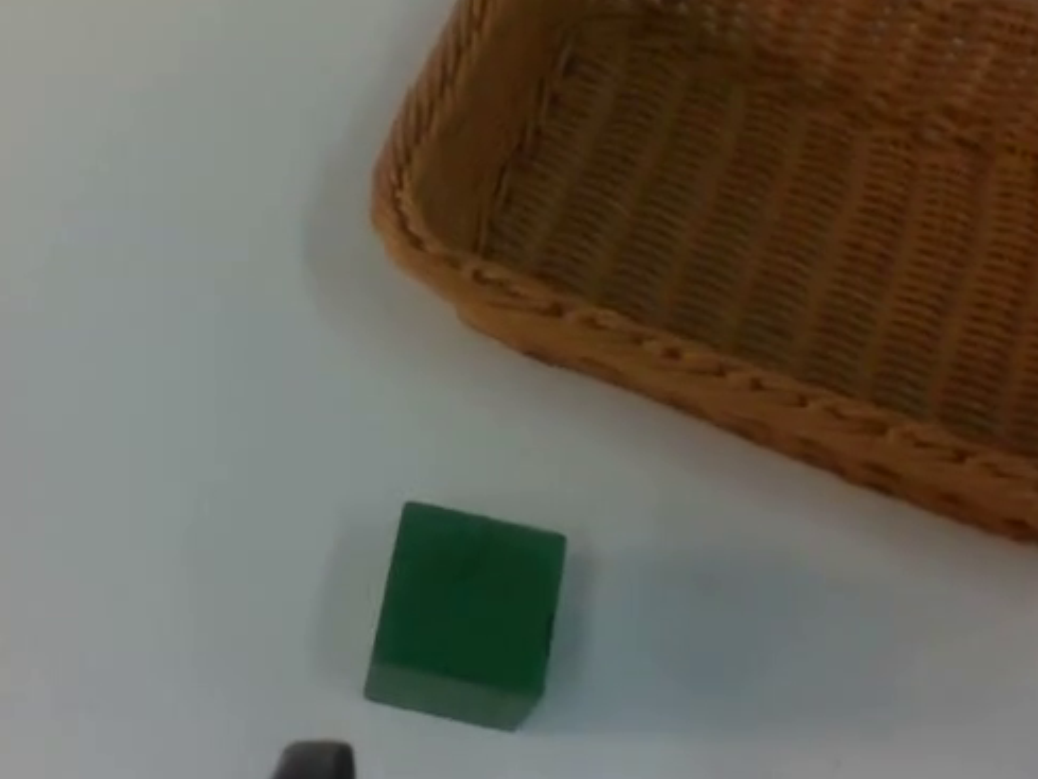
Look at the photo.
> Jaw opening for the green cube at 472,597? Round it.
5 cm
> What is the distance between the camera and the wicker basket at 731,177? Round it.
47 cm
